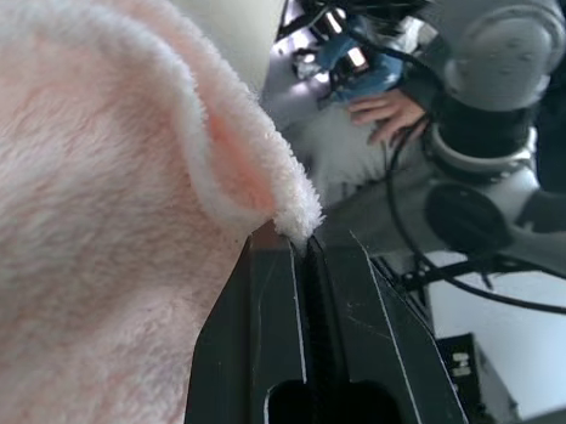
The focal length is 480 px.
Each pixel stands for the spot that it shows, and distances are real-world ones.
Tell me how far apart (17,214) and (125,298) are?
2.7cm

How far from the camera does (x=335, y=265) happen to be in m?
0.075

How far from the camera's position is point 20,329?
3.52 inches

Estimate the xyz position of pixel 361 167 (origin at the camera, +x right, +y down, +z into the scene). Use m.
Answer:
(0.155, -0.091, 0.968)

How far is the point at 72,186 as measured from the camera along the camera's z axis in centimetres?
9.3

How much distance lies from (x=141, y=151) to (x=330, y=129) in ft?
2.932

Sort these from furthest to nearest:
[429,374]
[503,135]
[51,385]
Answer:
[503,135], [51,385], [429,374]

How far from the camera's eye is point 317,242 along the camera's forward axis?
0.081m

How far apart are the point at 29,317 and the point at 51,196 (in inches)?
0.95

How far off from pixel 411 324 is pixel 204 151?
0.049 metres

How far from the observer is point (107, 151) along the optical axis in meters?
0.096

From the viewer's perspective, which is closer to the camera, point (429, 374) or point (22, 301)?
point (429, 374)

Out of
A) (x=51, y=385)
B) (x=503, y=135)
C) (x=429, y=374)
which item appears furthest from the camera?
(x=503, y=135)

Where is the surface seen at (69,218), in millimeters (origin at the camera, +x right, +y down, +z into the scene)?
(-43, 1, 94)

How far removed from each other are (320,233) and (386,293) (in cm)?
1.7

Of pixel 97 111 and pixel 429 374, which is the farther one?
pixel 97 111

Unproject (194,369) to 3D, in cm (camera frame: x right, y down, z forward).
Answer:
(-1.2, 2.1, 6.3)

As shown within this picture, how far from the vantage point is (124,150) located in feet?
0.319

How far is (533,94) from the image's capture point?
0.277m

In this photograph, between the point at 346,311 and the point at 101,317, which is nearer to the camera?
the point at 346,311

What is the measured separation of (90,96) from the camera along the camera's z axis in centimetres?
9.4

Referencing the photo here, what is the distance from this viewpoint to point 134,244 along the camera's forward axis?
0.099 m

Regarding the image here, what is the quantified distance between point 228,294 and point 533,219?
0.308m
